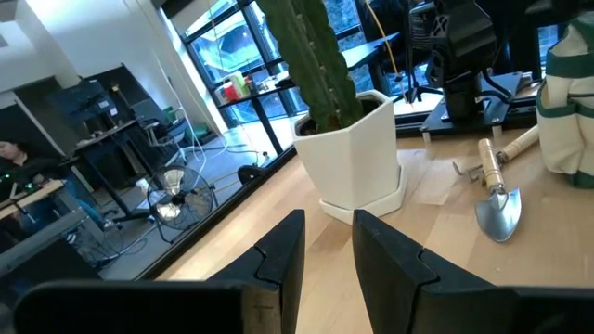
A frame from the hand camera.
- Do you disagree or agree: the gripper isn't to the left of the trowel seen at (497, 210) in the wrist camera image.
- disagree
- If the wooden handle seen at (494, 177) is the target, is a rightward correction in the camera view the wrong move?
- no
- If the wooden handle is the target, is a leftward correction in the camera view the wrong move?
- yes
